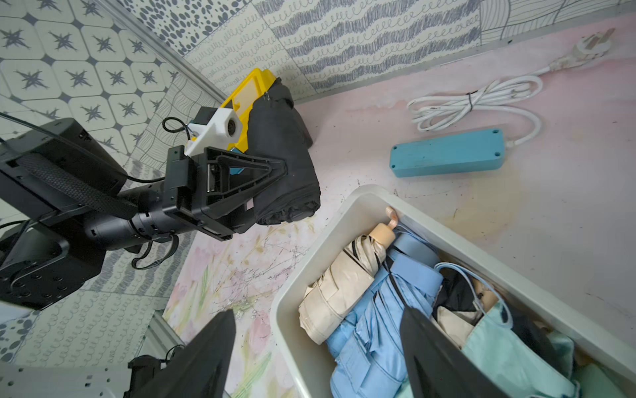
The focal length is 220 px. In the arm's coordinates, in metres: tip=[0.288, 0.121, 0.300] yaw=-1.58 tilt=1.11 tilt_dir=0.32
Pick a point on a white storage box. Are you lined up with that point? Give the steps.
White storage box: at (361, 213)
Going straight down, the gripper lands at: (431, 336)
Error right in the picture ~ -0.036 m
Error up in the picture ~ 0.130 m
Picture right, in the arm's axes = (cos(yaw), sin(yaw)) = (cos(-1.58), sin(-1.58)) = (-0.009, -1.000)
Picture up, in the arm's axes = (-sin(yaw), cos(yaw)) = (1.000, -0.009)
Move = error right * picture right + error up * picture up = -0.036 * (-0.009, -1.000) + 0.130 * (1.000, -0.009) = (0.130, 0.035) m
Goal = tip + move = (0.288, 0.121) + (0.130, 0.035) = (0.418, 0.156) m
Length of the move = sqrt(0.130**2 + 0.035**2) = 0.135 m
Lined up (within 0.02 m)? 0.135 >= 0.02, so no
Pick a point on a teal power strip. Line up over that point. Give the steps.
Teal power strip: at (471, 151)
Going straight down, the gripper lands at: (431, 336)
Error right in the picture ~ 0.115 m
Error up in the picture ~ 0.221 m
Picture right, in the arm's axes = (cos(yaw), sin(yaw)) = (cos(-1.58), sin(-1.58)) = (-0.009, -1.000)
Picture up, in the arm's axes = (-sin(yaw), cos(yaw)) = (1.000, -0.009)
Move = error right * picture right + error up * picture up = 0.115 * (-0.009, -1.000) + 0.221 * (1.000, -0.009) = (0.220, -0.117) m
Goal = tip + move = (0.288, 0.121) + (0.220, -0.117) = (0.508, 0.004) m
Length of the move = sqrt(0.220**2 + (-0.117)**2) = 0.249 m
Lined up before the move (within 0.02 m)? 0.249 >= 0.02, so no
